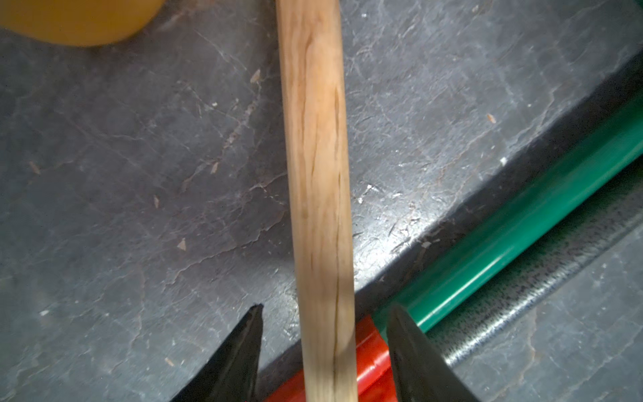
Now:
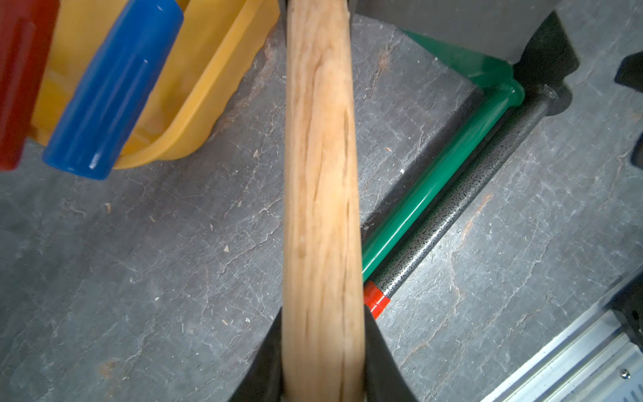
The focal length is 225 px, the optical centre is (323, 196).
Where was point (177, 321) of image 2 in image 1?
[84, 353]
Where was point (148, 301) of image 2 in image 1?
[28, 315]
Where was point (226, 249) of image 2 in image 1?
[182, 246]
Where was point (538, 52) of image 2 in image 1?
out of view
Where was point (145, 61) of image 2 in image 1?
out of view
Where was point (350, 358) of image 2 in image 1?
moved
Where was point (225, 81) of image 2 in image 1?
out of view
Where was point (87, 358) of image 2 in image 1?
out of view
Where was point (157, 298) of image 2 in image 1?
[45, 313]
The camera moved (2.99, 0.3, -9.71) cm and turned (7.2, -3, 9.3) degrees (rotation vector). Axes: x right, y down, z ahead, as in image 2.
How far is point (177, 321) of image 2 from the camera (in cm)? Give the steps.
Match in image 1: (84, 353)
Lens distortion: small, but non-square pixels can throw off triangulation
Estimated depth ≈ 21.2 cm
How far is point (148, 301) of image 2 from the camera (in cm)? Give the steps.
Match in image 1: (28, 315)
Lens distortion: small, but non-square pixels can throw off triangulation
Estimated depth ≈ 21.0 cm
